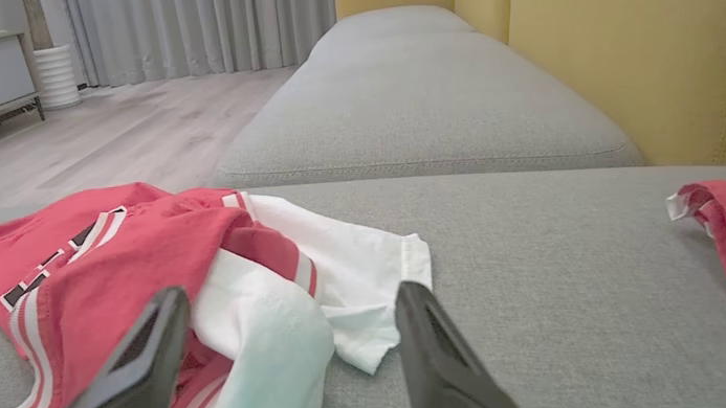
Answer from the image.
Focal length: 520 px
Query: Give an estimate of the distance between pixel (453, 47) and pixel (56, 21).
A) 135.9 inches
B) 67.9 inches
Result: A) 135.9 inches
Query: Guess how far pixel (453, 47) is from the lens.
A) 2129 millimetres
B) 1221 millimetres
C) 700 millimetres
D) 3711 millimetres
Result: B) 1221 millimetres
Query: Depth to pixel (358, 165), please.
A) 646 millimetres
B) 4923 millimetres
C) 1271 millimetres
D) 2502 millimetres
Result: A) 646 millimetres
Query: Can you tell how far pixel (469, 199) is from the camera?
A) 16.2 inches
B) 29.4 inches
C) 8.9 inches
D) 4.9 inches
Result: A) 16.2 inches
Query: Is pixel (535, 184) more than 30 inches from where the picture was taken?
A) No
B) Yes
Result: A) No
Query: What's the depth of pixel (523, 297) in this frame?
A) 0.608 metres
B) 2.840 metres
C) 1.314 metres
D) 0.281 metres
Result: D) 0.281 metres
